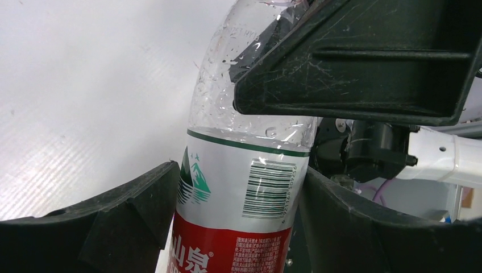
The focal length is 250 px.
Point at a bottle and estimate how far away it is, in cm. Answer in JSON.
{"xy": [245, 166], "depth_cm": 10.3}
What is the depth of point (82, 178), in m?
0.26
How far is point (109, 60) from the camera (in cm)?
29.1
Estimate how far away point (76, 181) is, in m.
0.26
